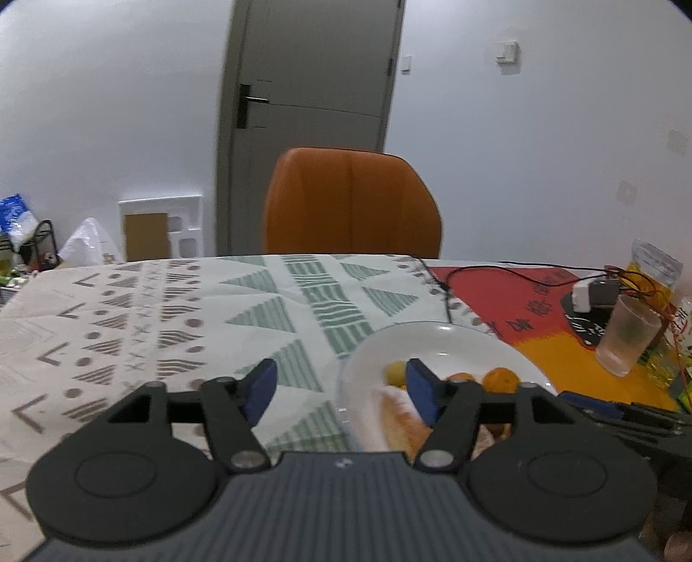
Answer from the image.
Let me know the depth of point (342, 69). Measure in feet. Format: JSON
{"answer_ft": 4.5}

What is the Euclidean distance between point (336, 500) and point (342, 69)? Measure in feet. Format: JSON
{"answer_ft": 5.8}

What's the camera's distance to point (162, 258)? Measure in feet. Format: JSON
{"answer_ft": 4.9}

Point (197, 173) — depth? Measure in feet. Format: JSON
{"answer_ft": 4.7}

